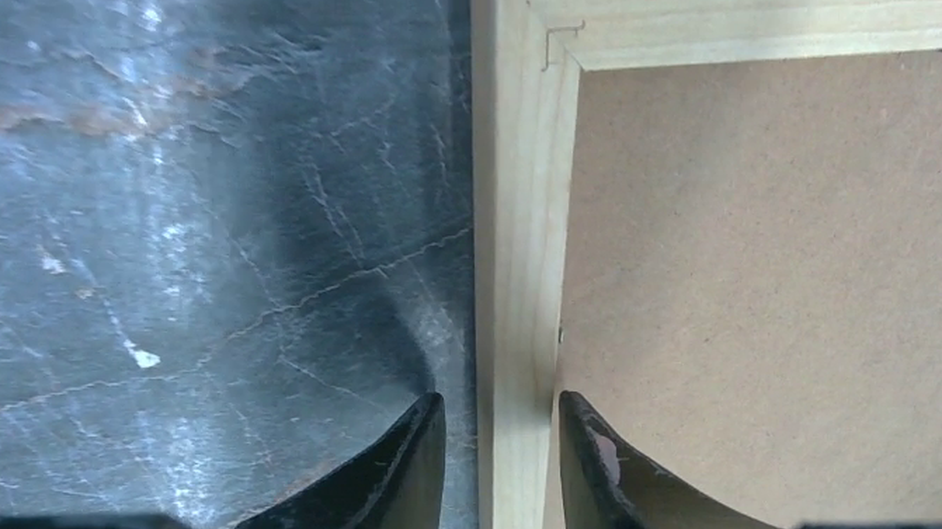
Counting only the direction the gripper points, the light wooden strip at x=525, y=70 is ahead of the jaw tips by 2.0 cm.
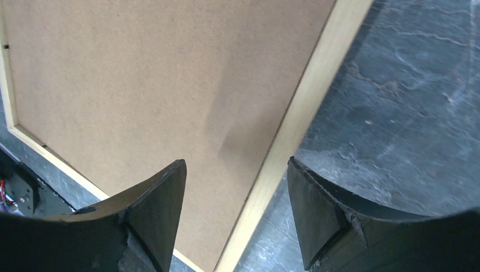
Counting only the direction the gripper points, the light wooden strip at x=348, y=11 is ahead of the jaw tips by 4.6 cm.
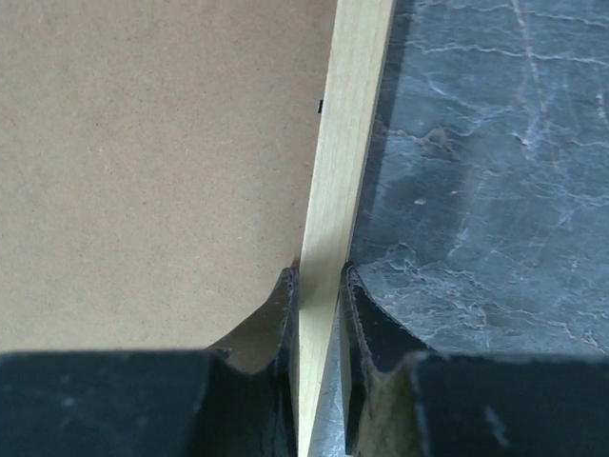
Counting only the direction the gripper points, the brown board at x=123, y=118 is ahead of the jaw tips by 4.1 cm.
